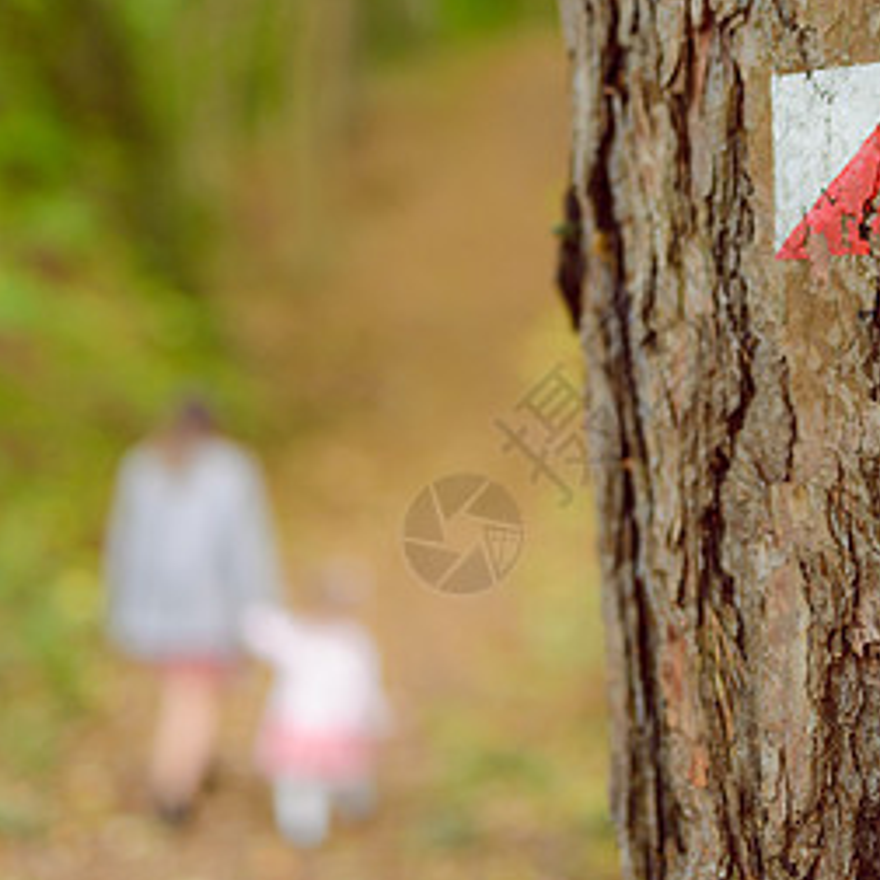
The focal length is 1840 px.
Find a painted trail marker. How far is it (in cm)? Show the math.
Position in the image: (860, 158)
Edge pixels: (860, 64), (860, 253)
Apparent size = 253 − 64 = 189 px
True size ≈ 10.2 cm
Depth = focal length × true size / apparent size = 1840 × 10.2 / 189 = 99.3 cm
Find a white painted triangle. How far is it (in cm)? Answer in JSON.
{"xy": [822, 130], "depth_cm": 99.9}
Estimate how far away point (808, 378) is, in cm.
101.1
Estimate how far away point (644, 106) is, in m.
1.068
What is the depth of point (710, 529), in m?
1.057
